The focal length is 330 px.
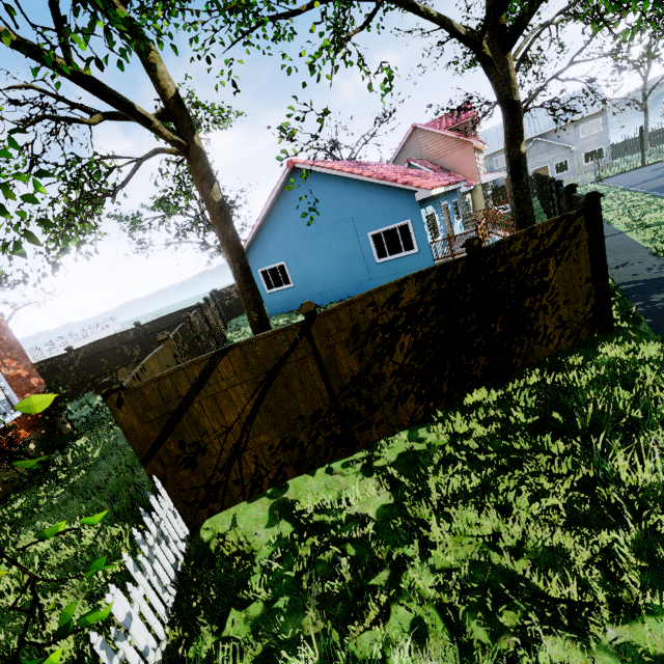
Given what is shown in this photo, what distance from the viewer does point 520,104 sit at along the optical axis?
863 centimetres

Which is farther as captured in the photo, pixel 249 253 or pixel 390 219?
pixel 249 253

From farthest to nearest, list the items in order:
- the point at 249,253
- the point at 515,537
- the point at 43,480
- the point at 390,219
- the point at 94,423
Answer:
the point at 249,253 → the point at 390,219 → the point at 94,423 → the point at 43,480 → the point at 515,537

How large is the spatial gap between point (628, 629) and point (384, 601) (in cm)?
186

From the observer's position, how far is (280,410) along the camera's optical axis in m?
5.05

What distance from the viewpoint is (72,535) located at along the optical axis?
541 centimetres

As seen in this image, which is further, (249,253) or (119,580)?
(249,253)

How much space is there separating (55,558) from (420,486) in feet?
18.7

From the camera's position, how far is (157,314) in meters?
68.9

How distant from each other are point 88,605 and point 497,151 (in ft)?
172

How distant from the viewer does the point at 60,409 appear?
11102 mm

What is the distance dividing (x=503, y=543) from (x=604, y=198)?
994 inches

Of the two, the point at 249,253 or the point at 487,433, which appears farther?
the point at 249,253

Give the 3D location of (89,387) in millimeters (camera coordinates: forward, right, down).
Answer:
(15945, -11635, 2666)

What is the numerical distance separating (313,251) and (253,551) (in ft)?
46.7

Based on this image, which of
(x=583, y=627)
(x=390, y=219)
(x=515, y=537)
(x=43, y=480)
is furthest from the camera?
(x=390, y=219)

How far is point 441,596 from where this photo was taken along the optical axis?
2.98m

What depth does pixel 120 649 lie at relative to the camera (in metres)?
2.81

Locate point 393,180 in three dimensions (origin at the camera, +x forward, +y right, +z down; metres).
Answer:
(13.45, 2.50, -6.16)

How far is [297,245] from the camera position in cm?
1700

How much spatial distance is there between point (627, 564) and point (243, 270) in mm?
7462

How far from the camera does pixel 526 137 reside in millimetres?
40031

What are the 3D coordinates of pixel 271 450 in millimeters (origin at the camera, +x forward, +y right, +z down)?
(5180, -947, 1853)
